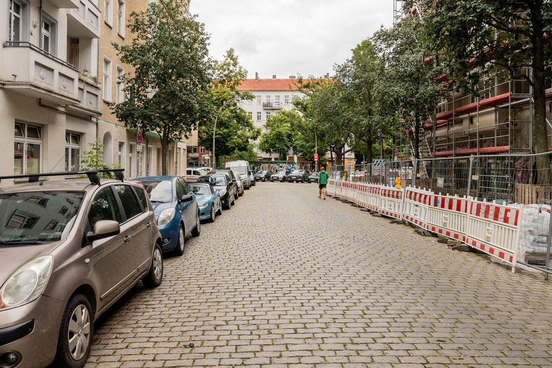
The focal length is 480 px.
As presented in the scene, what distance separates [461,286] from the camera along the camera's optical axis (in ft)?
21.9

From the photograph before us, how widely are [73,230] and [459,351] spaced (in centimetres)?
357

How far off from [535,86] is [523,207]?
7.73m

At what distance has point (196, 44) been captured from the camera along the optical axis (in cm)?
2104

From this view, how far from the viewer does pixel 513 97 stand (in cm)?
2029

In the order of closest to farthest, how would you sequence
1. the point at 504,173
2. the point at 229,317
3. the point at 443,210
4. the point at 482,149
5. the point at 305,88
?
the point at 229,317, the point at 504,173, the point at 443,210, the point at 482,149, the point at 305,88

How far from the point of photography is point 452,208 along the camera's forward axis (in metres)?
10.7

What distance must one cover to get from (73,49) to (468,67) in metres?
15.0

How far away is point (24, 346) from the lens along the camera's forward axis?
11.1 feet

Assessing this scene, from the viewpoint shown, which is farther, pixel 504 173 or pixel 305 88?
pixel 305 88

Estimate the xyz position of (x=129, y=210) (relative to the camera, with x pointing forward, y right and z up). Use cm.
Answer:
(584, -176, -31)

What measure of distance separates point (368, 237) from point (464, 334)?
693 centimetres

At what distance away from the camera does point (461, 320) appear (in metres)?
5.10

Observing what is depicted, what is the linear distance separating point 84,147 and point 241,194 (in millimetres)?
11854

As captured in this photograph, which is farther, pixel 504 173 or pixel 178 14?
pixel 178 14

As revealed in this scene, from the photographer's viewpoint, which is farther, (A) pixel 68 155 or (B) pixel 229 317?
(A) pixel 68 155

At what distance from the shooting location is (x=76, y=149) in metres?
18.9

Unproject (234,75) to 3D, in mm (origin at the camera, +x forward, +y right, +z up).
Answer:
(43544, -3815, 9939)

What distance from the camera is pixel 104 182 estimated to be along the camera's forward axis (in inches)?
216

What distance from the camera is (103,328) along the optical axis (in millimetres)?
5023

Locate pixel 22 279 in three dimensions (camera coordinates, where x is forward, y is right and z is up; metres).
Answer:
(3.56, -1.84, -0.69)

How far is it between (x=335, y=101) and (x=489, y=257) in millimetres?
27757

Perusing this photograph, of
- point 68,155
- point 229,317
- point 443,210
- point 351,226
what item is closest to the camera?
point 229,317
